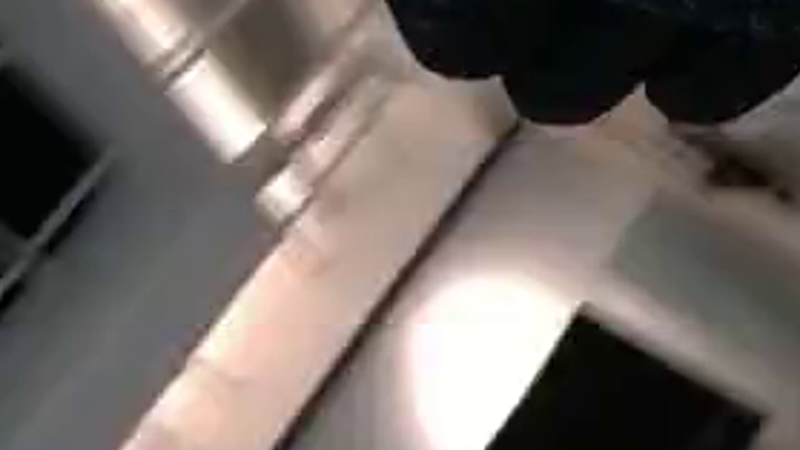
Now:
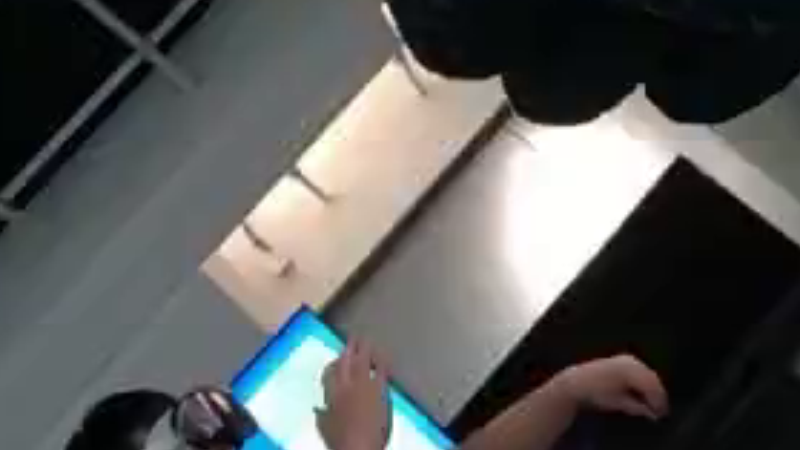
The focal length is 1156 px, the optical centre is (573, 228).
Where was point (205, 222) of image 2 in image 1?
[94, 437]
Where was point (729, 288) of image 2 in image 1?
[647, 429]
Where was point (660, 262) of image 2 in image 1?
[575, 412]
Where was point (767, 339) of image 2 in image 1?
out of view
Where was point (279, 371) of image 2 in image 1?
out of view
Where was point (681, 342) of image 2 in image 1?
out of view
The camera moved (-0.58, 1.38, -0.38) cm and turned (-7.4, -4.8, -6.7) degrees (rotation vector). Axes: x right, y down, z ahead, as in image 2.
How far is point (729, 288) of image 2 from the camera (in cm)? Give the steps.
Same point in image 1: (647, 429)
Lens distortion: small
Without the rotation = (647, 429) rotated by (7.4, 4.8, 6.7) degrees = (728, 292)
Parallax in y = 292 − 288 = 4 px, too small to triangulate
Depth by eye ≈ 353.8 cm
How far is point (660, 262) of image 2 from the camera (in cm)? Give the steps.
Same point in image 1: (575, 412)
Lens distortion: small
Without the rotation = (575, 412) rotated by (7.4, 4.8, 6.7) degrees = (659, 266)
Parallax in y = 266 − 262 = 4 px, too small to triangulate
Depth by eye ≈ 358.5 cm
